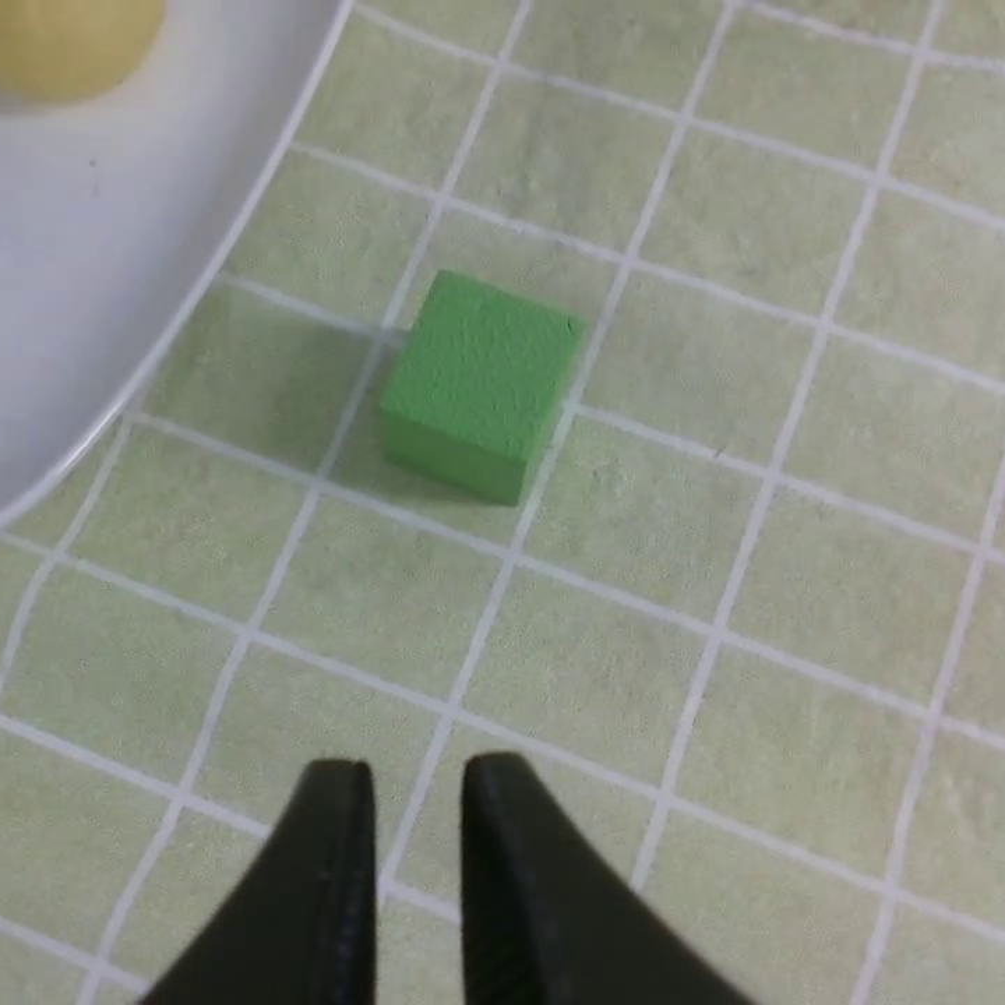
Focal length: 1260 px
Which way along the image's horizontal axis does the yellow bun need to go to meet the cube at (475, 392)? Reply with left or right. Right.
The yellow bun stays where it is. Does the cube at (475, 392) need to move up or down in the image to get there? Up.
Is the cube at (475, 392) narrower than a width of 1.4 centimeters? No.
